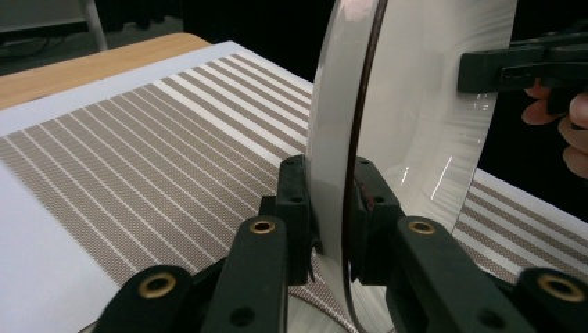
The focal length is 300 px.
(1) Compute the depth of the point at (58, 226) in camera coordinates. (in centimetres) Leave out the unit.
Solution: 20.7
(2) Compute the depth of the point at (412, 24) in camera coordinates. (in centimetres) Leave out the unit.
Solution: 14.8
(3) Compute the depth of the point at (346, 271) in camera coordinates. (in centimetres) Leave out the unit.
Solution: 7.6
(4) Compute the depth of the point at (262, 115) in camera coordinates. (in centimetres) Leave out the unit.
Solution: 33.1
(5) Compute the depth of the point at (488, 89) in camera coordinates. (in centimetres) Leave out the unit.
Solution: 18.1
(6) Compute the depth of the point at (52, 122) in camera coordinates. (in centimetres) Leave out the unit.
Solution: 27.4
